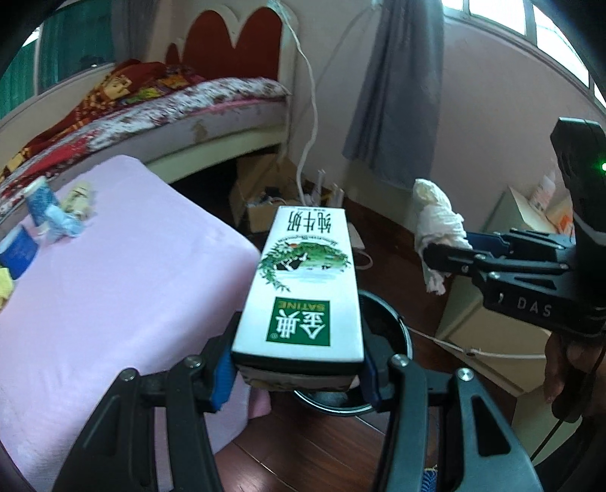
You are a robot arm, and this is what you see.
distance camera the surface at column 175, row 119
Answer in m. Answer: 0.538 meters
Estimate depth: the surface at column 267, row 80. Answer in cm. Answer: 73.4 centimeters
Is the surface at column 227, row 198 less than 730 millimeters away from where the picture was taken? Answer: no
